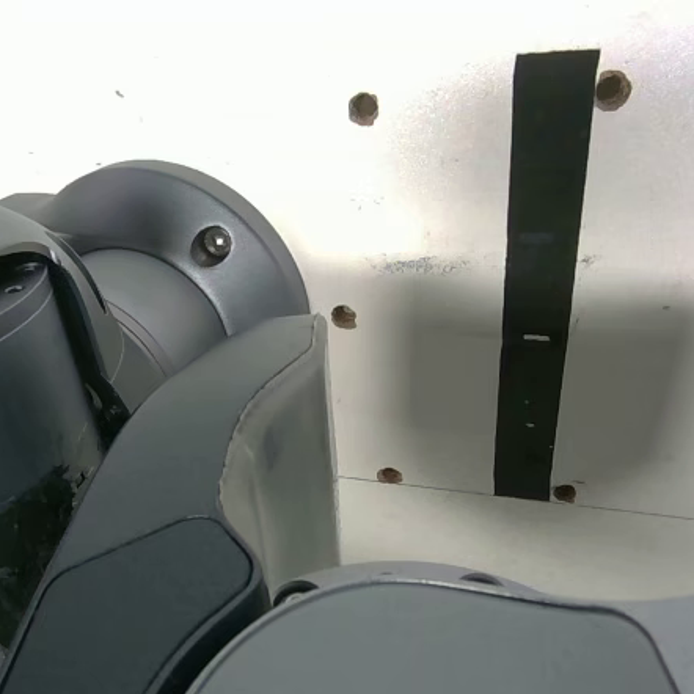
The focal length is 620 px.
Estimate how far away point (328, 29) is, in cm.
16.4
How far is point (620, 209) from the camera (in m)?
0.168
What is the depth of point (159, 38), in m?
0.177
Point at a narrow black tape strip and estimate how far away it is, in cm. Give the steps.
Position in the image: (547, 267)
Edge pixels: (506, 268), (575, 275)
Apparent size = √((575 − 506)² + (275 − 268)²) = 69 px
Actual size ≈ 2.0 cm
Distance = focal length × actual size / apparent size = 620 × 2.0 / 69 = 18.0 cm
